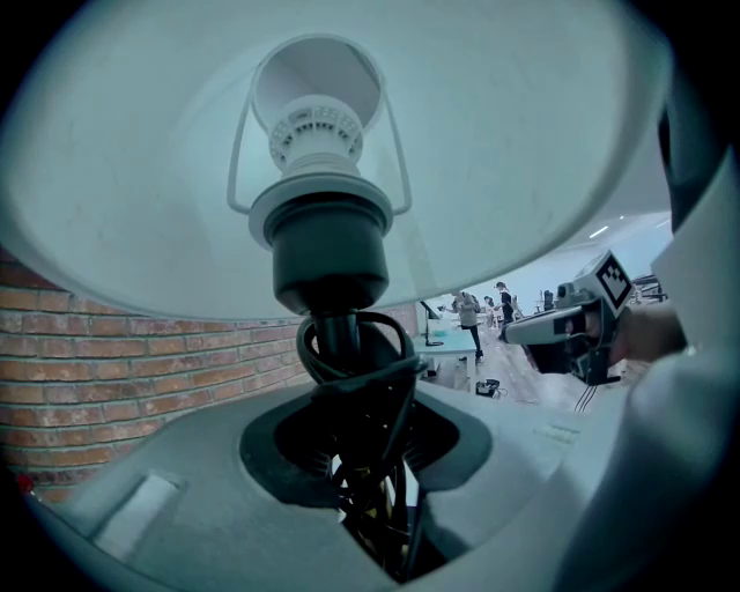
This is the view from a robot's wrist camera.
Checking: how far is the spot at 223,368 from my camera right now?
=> Close to 47 centimeters.
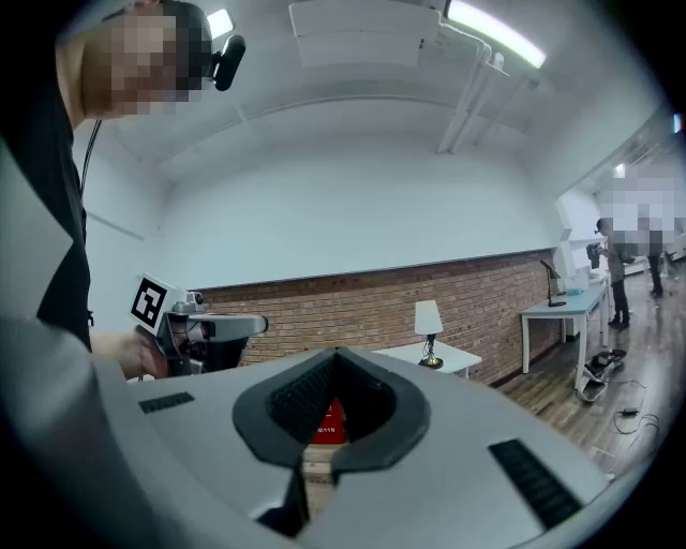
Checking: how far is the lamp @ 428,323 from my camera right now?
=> Close to 80 centimeters.
